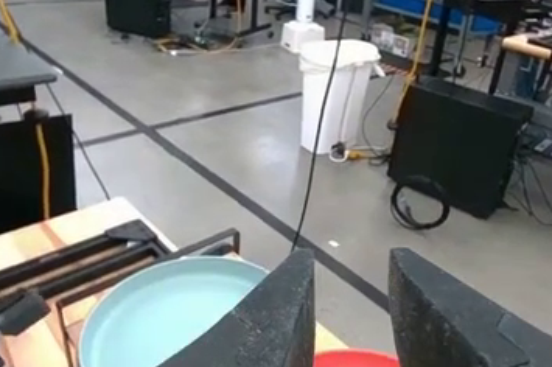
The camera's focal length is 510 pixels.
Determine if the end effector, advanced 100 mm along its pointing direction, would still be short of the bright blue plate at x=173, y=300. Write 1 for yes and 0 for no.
1
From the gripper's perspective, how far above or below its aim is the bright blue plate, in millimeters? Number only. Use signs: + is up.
-234
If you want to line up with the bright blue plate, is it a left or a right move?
left
